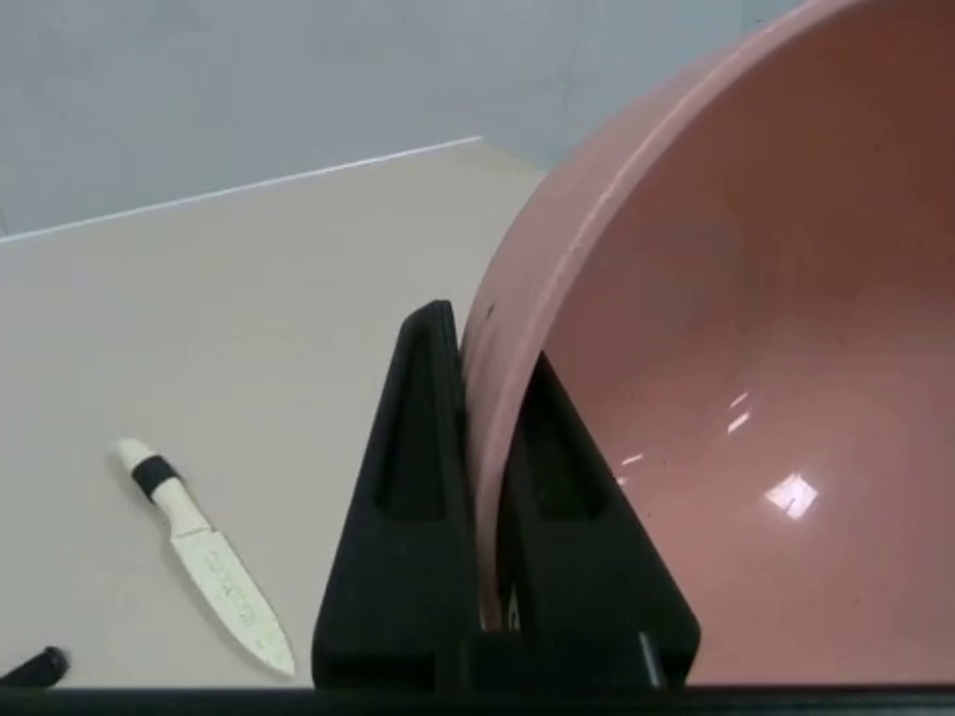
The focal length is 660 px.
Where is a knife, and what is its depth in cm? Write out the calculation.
Location: (217, 583)
Opposite edges: (186, 570), (227, 543)
Size in the image = sqrt((227 - 186)^2 + (570 - 543)^2) = 49 px
Actual size ≈ 2.7 cm
Distance = focal length * actual size / size in the image = 660 * 2.7 / 49 = 36.4 cm
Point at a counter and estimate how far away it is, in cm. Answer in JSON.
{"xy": [22, 341], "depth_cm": 58.2}
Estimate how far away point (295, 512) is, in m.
0.430
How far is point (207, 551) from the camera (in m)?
0.391
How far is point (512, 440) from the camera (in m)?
0.084
